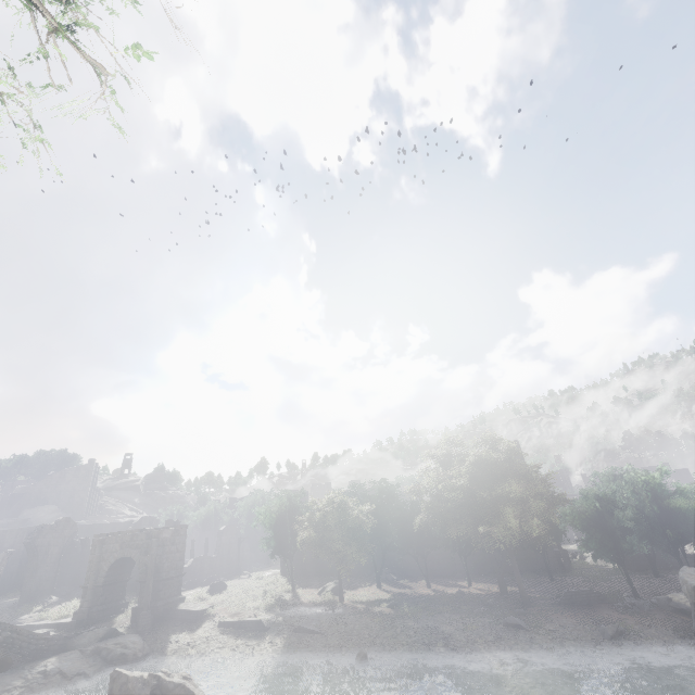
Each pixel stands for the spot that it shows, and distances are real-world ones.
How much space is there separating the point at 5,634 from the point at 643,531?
132ft

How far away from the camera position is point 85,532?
50844mm

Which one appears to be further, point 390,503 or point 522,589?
point 390,503

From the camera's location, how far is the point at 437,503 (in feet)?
95.9

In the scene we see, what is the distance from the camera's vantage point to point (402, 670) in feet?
62.0

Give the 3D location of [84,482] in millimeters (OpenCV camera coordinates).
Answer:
(-58873, 30225, 77688)

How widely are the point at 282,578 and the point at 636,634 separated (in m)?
29.8

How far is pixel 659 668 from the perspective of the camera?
17.8 metres

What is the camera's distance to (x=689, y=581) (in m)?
20.0

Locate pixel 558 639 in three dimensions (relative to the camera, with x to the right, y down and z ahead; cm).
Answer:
(1260, 1740, 2073)

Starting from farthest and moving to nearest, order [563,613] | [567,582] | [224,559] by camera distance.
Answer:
[224,559] → [567,582] → [563,613]

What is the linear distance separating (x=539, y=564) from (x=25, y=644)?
43515mm

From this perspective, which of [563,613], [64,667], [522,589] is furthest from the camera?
[522,589]

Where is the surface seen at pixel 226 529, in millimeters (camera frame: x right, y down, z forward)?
(-18021, 27072, 51719)

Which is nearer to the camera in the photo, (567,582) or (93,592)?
(93,592)

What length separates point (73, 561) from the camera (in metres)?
40.7

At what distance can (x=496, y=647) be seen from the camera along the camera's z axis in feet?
66.2

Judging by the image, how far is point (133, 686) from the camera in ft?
51.9

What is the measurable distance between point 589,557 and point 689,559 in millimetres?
10160

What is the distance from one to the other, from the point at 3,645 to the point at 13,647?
0.57 meters

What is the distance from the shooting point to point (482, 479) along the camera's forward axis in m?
27.1

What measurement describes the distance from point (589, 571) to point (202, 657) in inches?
1435

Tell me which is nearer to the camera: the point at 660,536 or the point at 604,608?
the point at 604,608
